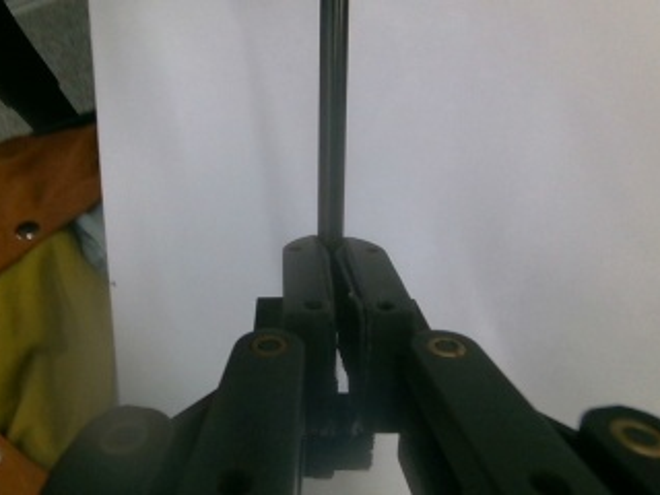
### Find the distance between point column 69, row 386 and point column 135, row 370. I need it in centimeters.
9.5 cm

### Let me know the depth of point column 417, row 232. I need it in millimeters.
203 mm

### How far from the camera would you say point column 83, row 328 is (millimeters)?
269 mm

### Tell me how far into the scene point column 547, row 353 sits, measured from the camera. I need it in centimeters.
18.6 cm

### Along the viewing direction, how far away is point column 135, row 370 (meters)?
0.197 m

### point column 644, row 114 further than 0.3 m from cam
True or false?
false

